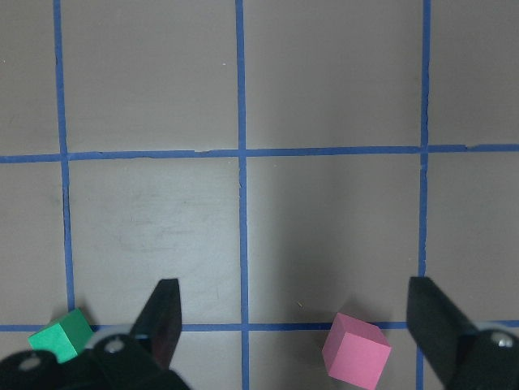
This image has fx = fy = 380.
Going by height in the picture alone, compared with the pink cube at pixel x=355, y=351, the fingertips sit higher.
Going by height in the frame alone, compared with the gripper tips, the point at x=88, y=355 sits lower.
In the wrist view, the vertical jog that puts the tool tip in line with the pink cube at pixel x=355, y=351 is 21.1 centimetres down.
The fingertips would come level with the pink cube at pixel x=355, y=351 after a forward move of 26.5 centimetres.
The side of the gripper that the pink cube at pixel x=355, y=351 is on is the right.
